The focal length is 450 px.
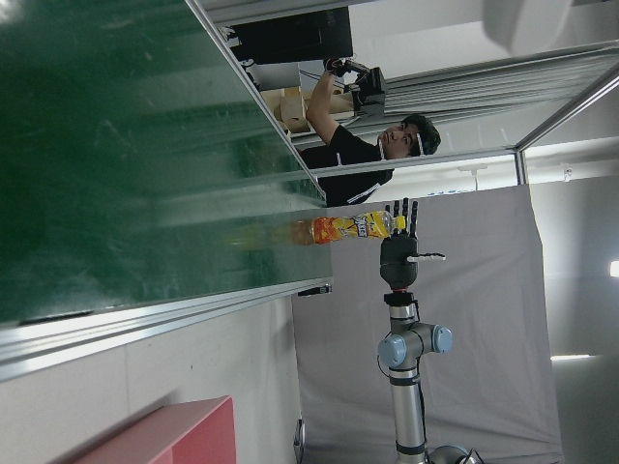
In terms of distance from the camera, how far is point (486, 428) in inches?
63.91

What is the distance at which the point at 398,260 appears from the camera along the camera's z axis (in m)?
1.340

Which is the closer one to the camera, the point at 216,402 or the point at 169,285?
the point at 169,285

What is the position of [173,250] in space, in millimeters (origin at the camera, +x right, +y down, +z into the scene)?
(-92, 13, 298)

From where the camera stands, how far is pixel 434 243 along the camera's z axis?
5.579 ft

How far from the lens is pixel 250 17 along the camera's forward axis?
1.925 ft

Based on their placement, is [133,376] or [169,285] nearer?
[169,285]

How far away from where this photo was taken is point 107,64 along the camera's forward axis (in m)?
0.238

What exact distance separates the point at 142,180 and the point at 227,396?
1.645 feet

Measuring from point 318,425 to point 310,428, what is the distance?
0.032 metres

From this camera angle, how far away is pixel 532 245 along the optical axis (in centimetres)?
163.8

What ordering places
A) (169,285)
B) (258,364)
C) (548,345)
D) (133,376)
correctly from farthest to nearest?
(548,345), (258,364), (133,376), (169,285)

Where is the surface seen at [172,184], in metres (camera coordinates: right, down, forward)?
(-0.095, -0.033, 0.305)

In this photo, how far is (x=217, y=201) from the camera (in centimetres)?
39.7

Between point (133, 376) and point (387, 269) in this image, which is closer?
point (133, 376)

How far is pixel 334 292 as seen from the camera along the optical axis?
174.0 cm

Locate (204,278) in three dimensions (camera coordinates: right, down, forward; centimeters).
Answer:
(-8.4, 3.7, 35.0)

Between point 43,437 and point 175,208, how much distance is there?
1.009 feet

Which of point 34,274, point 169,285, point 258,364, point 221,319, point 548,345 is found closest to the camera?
point 34,274

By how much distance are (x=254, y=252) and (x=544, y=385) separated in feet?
4.961

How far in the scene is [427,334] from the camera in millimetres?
1260

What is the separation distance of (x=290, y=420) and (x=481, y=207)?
1035 millimetres

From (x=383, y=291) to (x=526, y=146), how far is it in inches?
29.02
